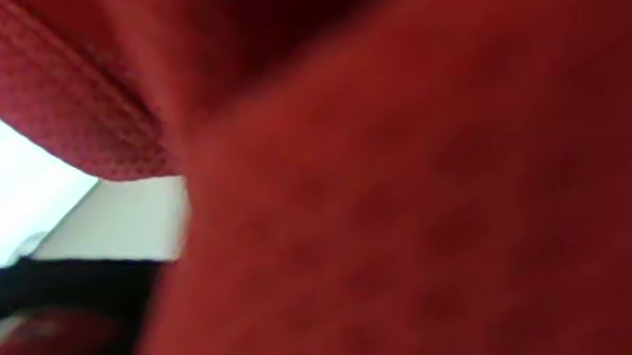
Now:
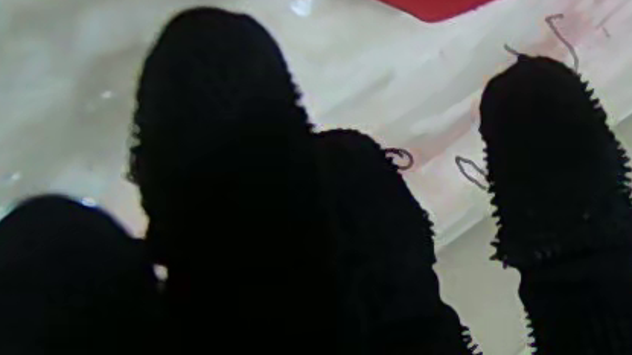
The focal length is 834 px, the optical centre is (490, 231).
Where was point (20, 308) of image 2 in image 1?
moved
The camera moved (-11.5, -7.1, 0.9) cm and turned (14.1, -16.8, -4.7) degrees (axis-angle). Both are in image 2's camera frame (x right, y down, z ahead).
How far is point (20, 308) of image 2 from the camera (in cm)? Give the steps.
Same point in image 1: it moved, so can't triangulate
Depth by eye ≈ 7.5 cm
